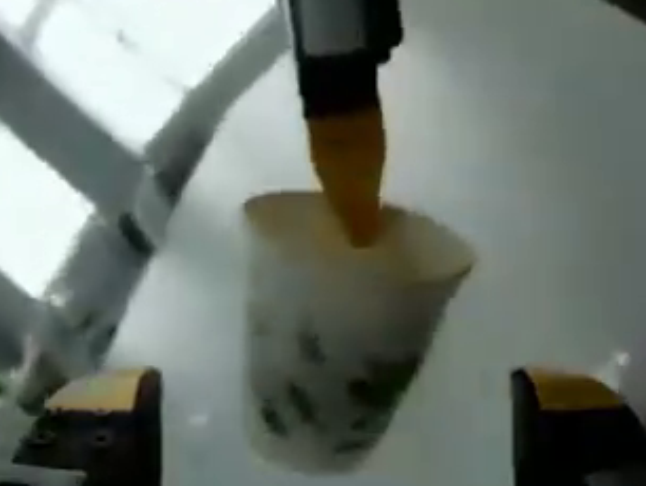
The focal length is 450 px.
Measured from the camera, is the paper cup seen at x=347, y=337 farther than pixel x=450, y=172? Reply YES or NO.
NO

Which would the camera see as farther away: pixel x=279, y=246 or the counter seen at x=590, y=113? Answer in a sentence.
Of the pair pixel x=279, y=246 and the counter seen at x=590, y=113, the one farther out is the counter seen at x=590, y=113.

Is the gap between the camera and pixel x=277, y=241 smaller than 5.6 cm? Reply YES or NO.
NO

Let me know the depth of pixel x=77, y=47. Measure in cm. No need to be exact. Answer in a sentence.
Pixel x=77, y=47 appears at a camera distance of 223 cm.

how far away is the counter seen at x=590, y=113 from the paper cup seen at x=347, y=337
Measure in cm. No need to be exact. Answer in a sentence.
Between the paper cup seen at x=347, y=337 and the counter seen at x=590, y=113, the distance is 31 cm.

